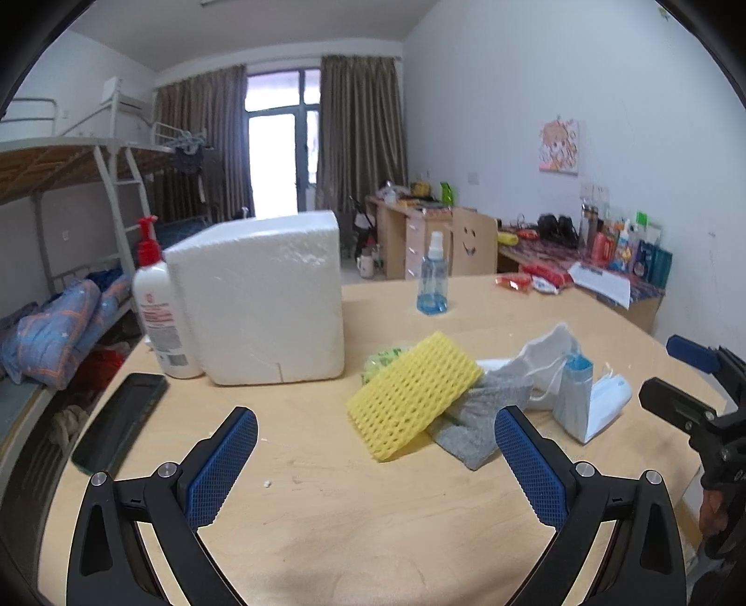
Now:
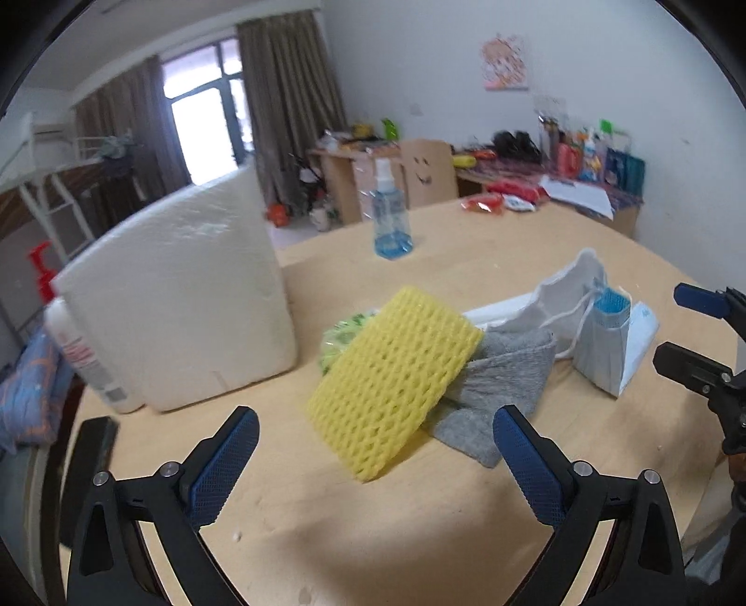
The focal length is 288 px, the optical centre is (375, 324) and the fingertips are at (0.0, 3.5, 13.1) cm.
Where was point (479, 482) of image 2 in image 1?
[463, 478]
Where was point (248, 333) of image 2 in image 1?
[315, 341]
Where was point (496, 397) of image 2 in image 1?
[485, 419]
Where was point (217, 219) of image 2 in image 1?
[319, 254]
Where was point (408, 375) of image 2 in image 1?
[427, 390]
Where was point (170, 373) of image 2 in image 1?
[240, 355]
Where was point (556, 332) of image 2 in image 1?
[536, 381]
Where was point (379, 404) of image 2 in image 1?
[402, 406]
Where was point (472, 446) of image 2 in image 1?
[462, 451]
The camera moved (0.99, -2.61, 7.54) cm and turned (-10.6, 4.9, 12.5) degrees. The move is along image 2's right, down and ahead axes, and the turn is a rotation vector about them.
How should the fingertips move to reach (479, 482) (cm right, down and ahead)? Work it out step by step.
Match in image 1: (463, 478)
Lens distortion: large, but it mostly cancels out here
Without the rotation = (463, 478) rotated by (10.6, -4.9, -12.5) degrees = (454, 395)
Parallax in y = 395 - 482 = -87 px
Pixels from centre = 395 - 324 = 71 px
Depth = (focal length · move down - pixels from centre · move ahead) / parallax = (288 · (-2.61) - 71 · 7.54) / (-87) = (-751.68 - 535.34) / (-87) = -1287.02 / (-87) = 14.8 cm
Right of the camera ≈ 6.4 cm
Down from the camera ≈ 9.6 cm
From the fingertips = (right, down, depth) - fingertips = (6.4, 9.6, 14.8) - (0.0, 3.5, 13.1) = (6.4, 6.1, 1.7) cm
Would the fingertips close on that exact spot? no
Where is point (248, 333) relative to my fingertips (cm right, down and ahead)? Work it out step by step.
Match in image 1: (315, 341)
Lens distortion: too large to triangulate
Depth by eye ≈ 19.7 cm
Right of the camera ≈ -9.3 cm
Down from the camera ≈ 0.7 cm
From the fingertips = (right, down, depth) - fingertips = (-9.3, 0.7, 19.7) - (0.0, 3.5, 13.1) = (-9.3, -2.8, 6.6) cm
Would the fingertips close on that exact spot? no
